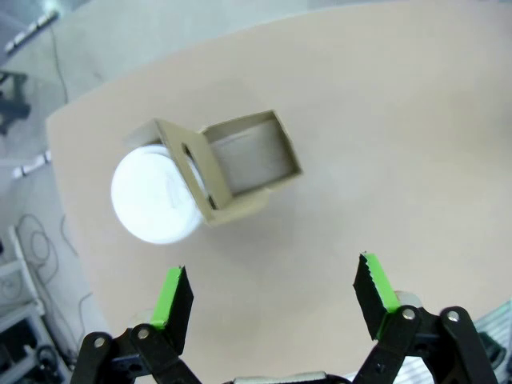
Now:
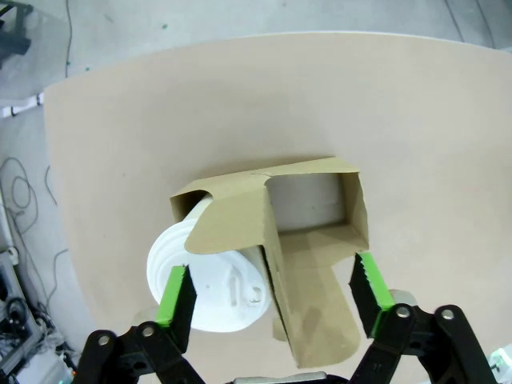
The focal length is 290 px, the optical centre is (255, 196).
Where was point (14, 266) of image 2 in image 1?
[41, 317]
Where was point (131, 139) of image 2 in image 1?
[116, 143]
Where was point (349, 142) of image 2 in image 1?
[282, 107]
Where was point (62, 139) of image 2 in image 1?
[64, 155]
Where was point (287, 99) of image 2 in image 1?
[225, 86]
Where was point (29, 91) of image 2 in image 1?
[35, 151]
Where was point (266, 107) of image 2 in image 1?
[210, 96]
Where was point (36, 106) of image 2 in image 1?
[44, 163]
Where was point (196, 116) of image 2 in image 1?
[160, 115]
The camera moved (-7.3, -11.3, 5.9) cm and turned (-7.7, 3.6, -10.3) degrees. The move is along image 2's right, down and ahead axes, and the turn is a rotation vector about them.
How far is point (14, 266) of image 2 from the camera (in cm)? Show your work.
In image 1: (41, 317)
Lens distortion: too large to triangulate
Estimated depth: about 141.6 cm
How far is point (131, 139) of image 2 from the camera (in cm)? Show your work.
In image 1: (116, 143)
Lens distortion: too large to triangulate
Estimated depth: about 34.3 cm
